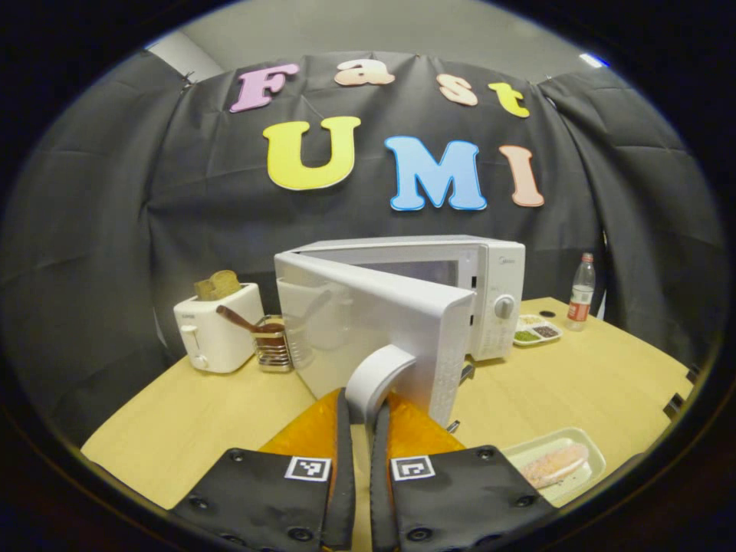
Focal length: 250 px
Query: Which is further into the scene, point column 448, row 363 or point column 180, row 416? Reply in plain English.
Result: I think point column 180, row 416.
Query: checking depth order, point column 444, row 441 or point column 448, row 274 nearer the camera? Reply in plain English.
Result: Looks like point column 444, row 441.
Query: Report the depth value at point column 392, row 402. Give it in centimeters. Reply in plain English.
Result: It's 11.8 cm away.
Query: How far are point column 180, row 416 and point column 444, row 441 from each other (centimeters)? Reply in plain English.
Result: It comes to 46.1 cm.
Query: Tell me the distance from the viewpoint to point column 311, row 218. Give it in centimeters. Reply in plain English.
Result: Point column 311, row 218 sits about 77.0 cm away.
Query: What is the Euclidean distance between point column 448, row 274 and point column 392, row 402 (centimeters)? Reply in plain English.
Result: 35.6 cm
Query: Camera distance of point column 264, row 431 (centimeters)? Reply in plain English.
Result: Close to 28.3 cm.
